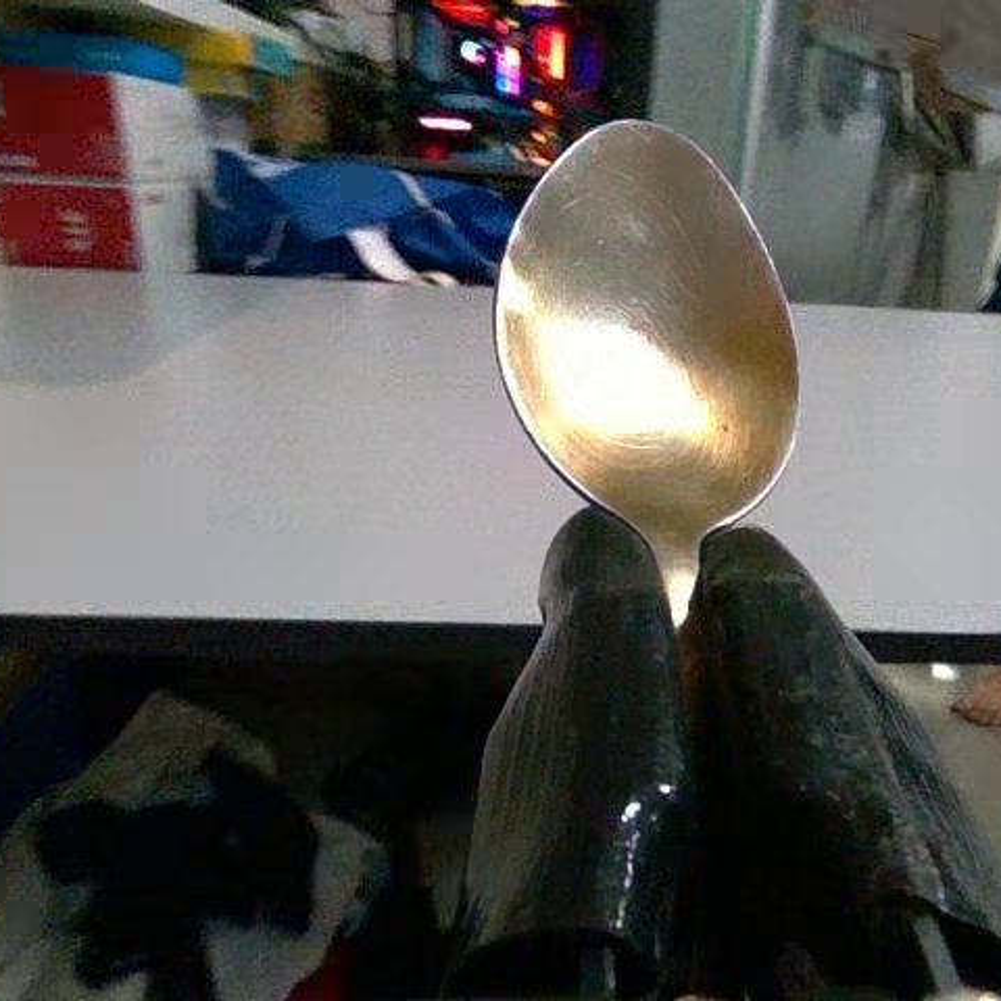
Q: Tell me the width of the shiny silver metal spoon in the real world.
[A] 8 centimetres [B] 5 centimetres [C] 3 centimetres
A: B
